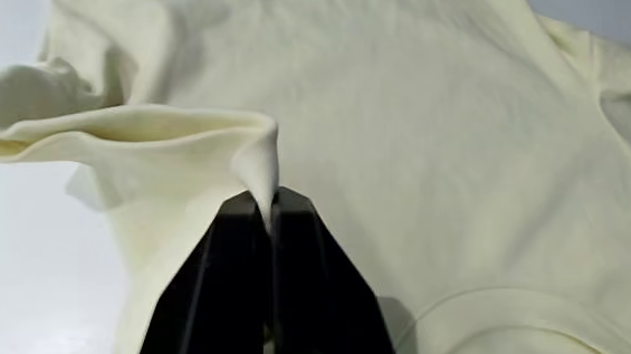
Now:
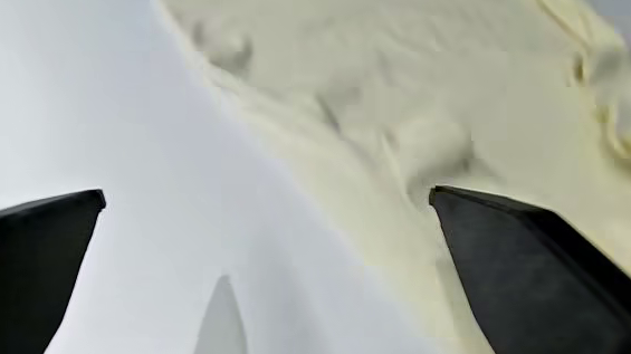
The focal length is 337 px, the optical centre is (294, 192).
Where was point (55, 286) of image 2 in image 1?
on the gripper
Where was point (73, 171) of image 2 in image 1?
out of view
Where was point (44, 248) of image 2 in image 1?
on the gripper
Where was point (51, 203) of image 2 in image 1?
on the gripper
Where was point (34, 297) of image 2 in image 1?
on the gripper
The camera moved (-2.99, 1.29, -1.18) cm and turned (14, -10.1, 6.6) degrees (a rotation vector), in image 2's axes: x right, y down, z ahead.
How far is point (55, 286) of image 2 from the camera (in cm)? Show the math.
In image 1: it moves with the camera, so can't triangulate
Estimated depth ≈ 7.9 cm
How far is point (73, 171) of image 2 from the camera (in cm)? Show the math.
In image 1: out of view, so can't triangulate
Estimated depth ≈ 19.6 cm
